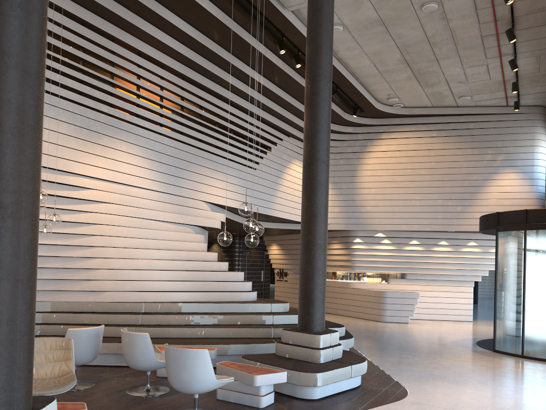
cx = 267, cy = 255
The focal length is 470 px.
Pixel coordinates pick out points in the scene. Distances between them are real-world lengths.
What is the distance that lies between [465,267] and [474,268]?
0.27 meters

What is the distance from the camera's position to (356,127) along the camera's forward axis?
13976mm

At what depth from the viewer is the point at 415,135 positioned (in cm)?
1362

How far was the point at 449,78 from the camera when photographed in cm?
1119

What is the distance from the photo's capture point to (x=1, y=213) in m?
2.54

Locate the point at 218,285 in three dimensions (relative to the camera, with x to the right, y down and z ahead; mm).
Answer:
(-884, 543, 8539)

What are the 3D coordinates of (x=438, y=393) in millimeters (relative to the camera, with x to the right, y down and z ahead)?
(2203, 1779, 6076)

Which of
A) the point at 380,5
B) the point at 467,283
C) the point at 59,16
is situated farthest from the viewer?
the point at 467,283

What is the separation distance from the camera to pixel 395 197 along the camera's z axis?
543 inches

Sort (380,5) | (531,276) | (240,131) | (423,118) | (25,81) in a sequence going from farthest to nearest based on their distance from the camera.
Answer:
(423,118), (240,131), (531,276), (380,5), (25,81)

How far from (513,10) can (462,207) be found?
19.6ft

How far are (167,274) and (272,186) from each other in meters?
5.16

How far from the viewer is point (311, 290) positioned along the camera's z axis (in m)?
6.35

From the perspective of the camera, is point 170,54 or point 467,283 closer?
point 170,54

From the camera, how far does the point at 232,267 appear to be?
19410 mm

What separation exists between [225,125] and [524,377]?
7.63m

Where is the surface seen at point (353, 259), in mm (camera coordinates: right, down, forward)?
(2691, 118, 14669)

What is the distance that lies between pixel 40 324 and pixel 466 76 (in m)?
10.4

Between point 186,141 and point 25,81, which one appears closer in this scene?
point 25,81

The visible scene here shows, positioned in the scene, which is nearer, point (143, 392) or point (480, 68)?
point (143, 392)

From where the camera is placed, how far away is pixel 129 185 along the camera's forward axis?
8.15 m

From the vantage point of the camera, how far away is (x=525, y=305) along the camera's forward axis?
28.8 feet

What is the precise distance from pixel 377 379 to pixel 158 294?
379 cm
